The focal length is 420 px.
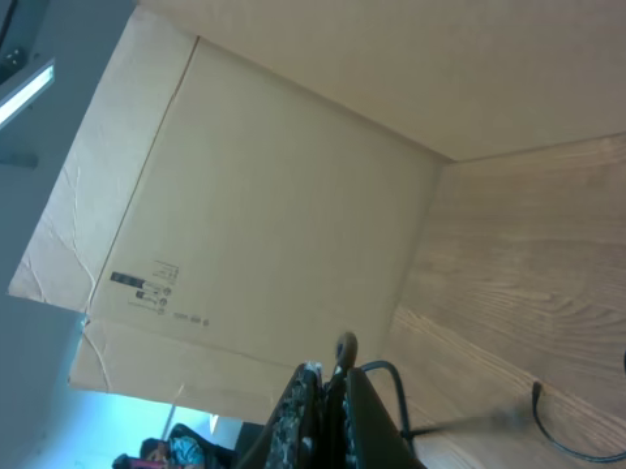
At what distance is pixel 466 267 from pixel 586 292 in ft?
0.942

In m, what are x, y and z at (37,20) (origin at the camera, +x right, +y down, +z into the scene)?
(-1.941, -1.517, 3.095)

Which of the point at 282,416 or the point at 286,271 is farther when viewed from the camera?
the point at 286,271

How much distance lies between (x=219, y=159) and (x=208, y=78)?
176 mm

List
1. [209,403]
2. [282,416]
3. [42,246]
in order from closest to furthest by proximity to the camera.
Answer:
[282,416] → [42,246] → [209,403]

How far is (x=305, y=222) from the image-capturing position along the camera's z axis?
100.5 cm

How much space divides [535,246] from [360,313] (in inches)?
18.99

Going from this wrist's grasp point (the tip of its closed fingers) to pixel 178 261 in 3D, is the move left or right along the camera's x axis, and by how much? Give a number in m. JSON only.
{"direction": "left", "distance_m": 0.298}

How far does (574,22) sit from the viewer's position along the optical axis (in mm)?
415

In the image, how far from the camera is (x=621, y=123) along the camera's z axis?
0.555 m

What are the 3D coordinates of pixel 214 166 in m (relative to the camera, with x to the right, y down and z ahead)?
(-0.215, -0.151, 0.949)

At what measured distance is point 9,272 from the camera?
10.829 ft

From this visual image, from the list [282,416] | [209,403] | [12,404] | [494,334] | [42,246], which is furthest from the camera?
[12,404]

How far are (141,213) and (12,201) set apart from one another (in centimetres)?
303.9

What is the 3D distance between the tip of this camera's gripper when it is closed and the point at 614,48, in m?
0.517

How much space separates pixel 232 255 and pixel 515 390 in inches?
24.71

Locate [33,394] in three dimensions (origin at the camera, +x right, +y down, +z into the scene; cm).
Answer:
(-211.9, 121.6, 334.8)

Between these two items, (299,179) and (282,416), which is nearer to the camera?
(282,416)

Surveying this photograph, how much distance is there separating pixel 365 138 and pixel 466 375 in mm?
585

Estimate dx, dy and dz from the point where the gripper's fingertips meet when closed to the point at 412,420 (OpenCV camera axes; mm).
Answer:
(197, 342, 749)

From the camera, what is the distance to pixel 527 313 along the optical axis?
0.647 meters

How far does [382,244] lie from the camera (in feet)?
3.460

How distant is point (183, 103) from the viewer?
92.7 cm

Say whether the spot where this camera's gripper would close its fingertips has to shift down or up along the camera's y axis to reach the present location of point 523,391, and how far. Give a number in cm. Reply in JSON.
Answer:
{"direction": "down", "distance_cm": 20.0}

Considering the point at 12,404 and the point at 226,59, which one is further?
the point at 12,404

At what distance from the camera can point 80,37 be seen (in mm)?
3331

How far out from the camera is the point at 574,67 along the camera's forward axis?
48.3 centimetres
